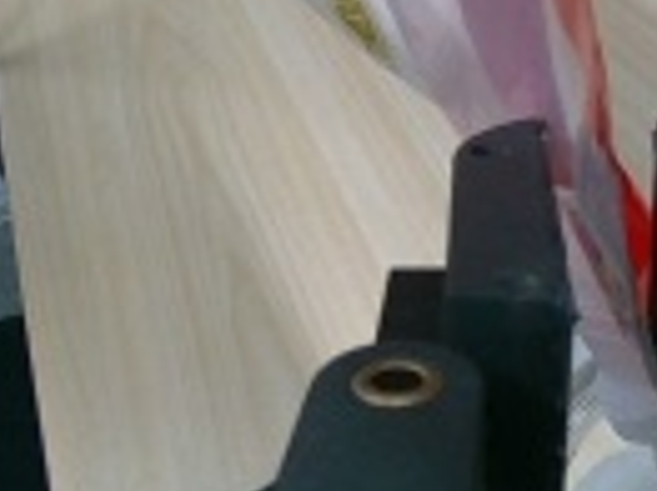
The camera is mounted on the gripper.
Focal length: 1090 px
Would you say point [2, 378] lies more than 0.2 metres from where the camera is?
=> yes
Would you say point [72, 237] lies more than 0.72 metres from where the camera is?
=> no
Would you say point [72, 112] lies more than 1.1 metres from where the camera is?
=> no
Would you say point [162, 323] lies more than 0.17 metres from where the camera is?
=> yes
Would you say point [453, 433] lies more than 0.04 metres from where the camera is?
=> yes
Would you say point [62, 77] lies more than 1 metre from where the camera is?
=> no
